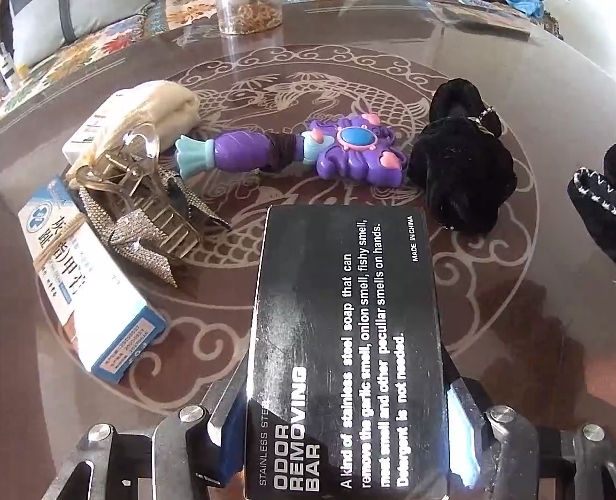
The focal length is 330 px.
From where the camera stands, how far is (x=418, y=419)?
77 millimetres

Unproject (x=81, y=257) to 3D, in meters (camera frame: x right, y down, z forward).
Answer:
(-0.112, 0.002, 0.134)

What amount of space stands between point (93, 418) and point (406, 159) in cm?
21.2

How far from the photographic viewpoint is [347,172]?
0.559 feet

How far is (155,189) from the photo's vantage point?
0.467 feet

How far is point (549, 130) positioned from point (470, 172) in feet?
0.579

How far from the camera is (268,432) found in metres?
0.080

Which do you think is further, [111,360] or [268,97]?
[268,97]

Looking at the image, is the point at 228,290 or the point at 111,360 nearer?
the point at 111,360

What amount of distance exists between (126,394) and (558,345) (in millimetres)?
206

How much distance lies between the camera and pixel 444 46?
0.306 m

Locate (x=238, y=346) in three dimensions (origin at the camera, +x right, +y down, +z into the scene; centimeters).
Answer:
(-3.0, 4.1, 13.3)

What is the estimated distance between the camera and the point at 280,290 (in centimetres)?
10.3

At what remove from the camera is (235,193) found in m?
0.181

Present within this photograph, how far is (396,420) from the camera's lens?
0.078m

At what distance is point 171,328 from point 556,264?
0.671 ft

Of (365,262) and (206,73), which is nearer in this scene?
(365,262)
